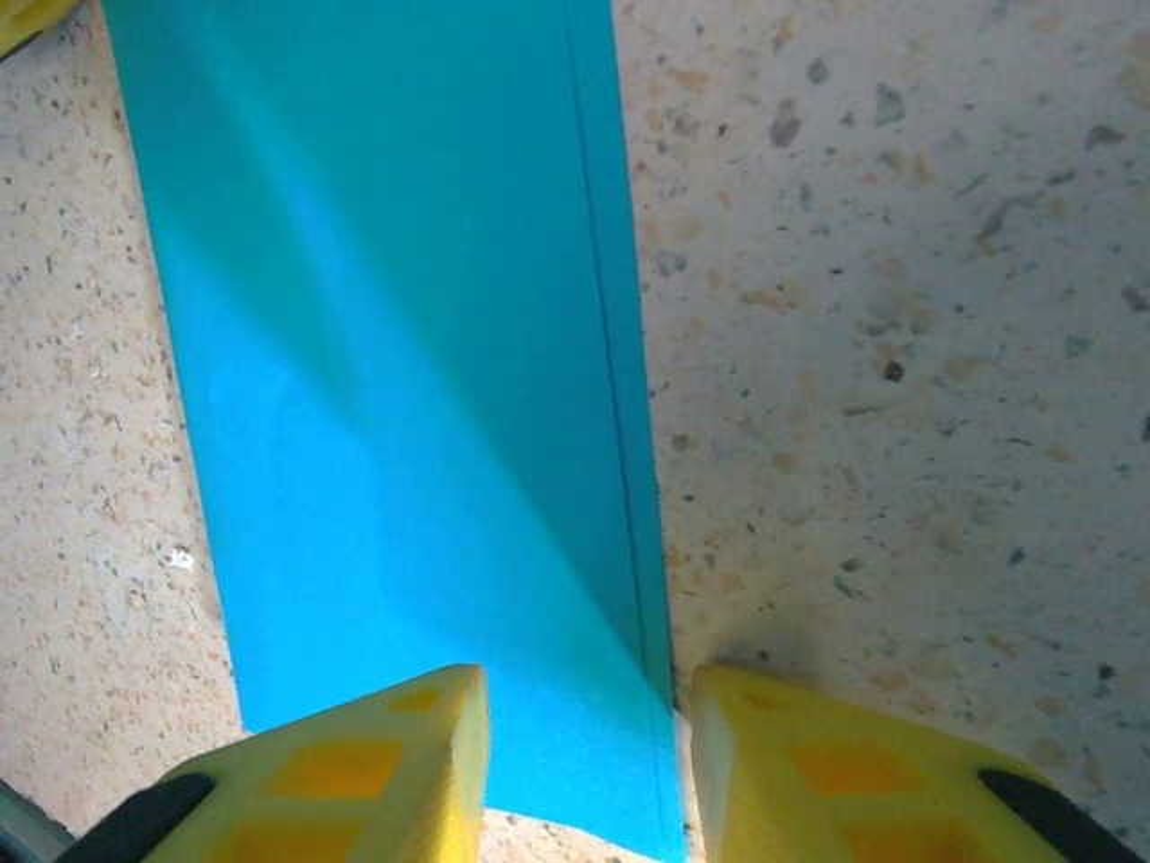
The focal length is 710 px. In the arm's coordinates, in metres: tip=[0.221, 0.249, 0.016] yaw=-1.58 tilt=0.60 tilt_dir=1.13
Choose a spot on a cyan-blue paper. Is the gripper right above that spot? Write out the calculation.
Cyan-blue paper: pixel (389, 207)
Where the gripper would land: (616, 673)
Offset right in the image ≈ -0.037 m
Offset up in the image ≈ 0.065 m
Image right, in the arm's axes = (cos(yaw), sin(yaw)) = (cos(-1.58), sin(-1.58)) = (-0.009, -1.000)
Image up, in the arm's axes = (-sin(yaw), cos(yaw)) = (1.000, -0.009)
Move = offset right · image right + offset up · image up = -0.037 · (-0.009, -1.000) + 0.065 · (1.000, -0.009) = (0.065, 0.036) m
Goal = tip + move = (0.221, 0.249) + (0.065, 0.036) = (0.286, 0.285) m
Distance to move = √(0.065² + 0.036²) = 0.074 m
Lined up (within 0.02 m)? 0.074 ≥ 0.02, so no
